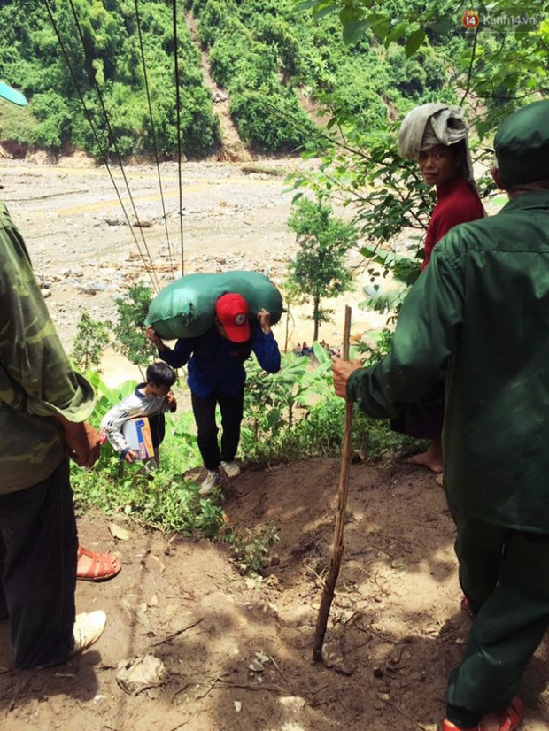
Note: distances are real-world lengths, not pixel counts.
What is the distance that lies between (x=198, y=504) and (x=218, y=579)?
0.58m

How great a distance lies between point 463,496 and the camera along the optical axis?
167 centimetres

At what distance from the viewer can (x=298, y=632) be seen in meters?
2.54

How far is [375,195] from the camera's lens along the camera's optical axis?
3.86m

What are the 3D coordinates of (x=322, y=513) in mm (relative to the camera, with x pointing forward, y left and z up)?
(3373, -276, -848)

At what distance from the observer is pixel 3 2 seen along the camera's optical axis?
3988 centimetres

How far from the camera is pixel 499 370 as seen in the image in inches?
60.4

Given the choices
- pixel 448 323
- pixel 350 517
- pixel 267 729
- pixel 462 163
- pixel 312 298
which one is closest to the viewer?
pixel 448 323

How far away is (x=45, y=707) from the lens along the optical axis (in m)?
2.07

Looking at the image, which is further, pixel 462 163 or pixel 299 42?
pixel 299 42

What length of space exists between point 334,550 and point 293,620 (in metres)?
0.61

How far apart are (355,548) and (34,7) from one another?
45987 millimetres

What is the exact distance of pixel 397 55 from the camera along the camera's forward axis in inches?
1592

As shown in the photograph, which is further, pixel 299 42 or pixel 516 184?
pixel 299 42

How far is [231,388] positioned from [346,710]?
6.42 ft

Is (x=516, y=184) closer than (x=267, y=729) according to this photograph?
Yes

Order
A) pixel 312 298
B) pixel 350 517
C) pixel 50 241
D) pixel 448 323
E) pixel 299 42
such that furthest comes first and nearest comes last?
pixel 299 42 → pixel 50 241 → pixel 312 298 → pixel 350 517 → pixel 448 323

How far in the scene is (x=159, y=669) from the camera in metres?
2.27

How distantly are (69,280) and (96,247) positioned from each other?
346 centimetres

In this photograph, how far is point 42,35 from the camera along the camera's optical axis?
38.4 metres

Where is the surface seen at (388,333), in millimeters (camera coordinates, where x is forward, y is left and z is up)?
(4711, -909, 258)

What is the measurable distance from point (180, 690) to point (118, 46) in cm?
4172

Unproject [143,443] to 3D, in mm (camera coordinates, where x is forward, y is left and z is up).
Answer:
(3541, 790, -471)
